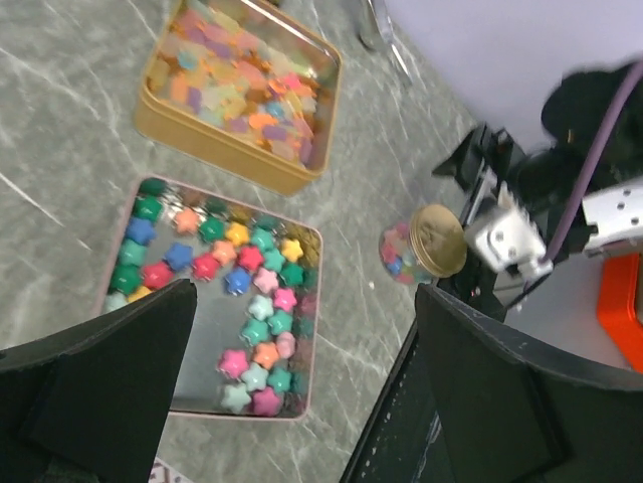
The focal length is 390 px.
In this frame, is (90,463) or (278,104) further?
(278,104)

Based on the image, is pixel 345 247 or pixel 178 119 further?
pixel 345 247

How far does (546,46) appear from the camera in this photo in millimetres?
624

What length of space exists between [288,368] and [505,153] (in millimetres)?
305

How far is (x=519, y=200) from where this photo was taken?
36.1cm

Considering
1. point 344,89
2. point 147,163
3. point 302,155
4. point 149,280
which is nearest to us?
point 149,280

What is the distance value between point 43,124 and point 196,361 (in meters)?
0.233

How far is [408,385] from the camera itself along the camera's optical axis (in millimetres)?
444

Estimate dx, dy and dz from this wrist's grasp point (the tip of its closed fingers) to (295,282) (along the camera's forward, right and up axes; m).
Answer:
(0.235, -0.018, -0.019)

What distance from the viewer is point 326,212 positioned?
455 millimetres

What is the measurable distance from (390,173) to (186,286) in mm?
435

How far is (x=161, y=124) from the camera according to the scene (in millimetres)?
344

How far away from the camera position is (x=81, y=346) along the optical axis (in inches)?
3.25

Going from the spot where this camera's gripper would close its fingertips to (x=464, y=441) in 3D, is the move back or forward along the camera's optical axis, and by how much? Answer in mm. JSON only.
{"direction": "back", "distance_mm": 49}

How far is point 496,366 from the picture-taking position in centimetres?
8.3

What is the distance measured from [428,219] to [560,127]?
17.5 centimetres

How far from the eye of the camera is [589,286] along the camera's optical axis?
75.4 centimetres

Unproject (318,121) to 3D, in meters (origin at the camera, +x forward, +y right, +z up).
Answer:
(0.458, -0.001, 0.143)

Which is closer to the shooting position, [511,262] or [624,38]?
[511,262]

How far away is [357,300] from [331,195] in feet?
0.413

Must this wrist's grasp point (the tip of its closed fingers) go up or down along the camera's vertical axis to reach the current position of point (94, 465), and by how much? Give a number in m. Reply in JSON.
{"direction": "down", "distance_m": 0.031}

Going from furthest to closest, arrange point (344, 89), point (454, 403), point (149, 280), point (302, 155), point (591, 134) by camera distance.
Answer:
point (344, 89) > point (302, 155) > point (149, 280) > point (591, 134) > point (454, 403)

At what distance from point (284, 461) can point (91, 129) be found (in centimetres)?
33.8

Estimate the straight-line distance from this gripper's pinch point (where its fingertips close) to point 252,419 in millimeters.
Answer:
204

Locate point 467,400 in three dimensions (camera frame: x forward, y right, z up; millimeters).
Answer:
(98, 37, -40)

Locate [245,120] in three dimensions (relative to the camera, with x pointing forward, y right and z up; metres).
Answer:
(0.415, -0.079, 0.131)

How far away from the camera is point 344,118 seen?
0.518 m
